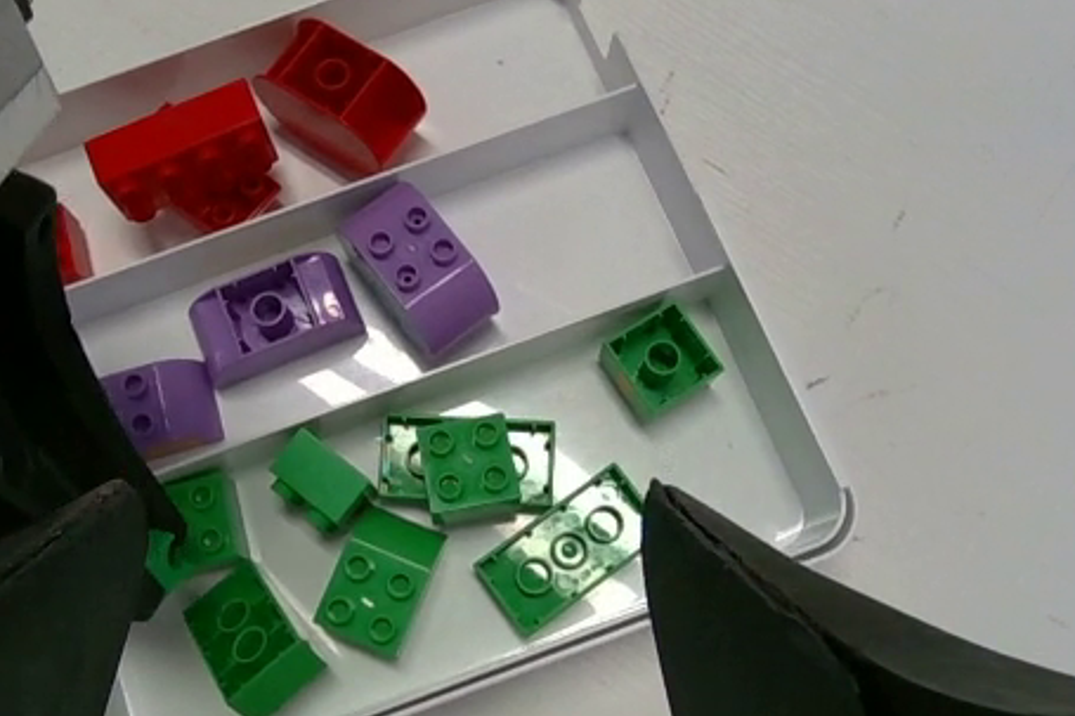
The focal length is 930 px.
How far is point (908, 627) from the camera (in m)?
0.091
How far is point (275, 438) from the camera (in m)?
0.336
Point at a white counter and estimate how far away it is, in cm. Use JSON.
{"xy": [998, 109], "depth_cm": 38.2}
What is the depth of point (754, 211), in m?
0.376
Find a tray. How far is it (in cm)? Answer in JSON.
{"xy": [492, 46], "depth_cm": 39.6}
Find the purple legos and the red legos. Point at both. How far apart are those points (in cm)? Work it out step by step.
Purple legos: at (421, 263), depth: about 33.2 cm
Red legos: at (183, 152), depth: about 33.1 cm
Offset across the image: about 9.4 cm
Depth offset = 33.2 - 33.1 = 0.1 cm
Straight-line distance = sqrt(offset across the image^2 + depth offset^2) = sqrt(9.4^2 + 0.1^2) = 9.4 cm
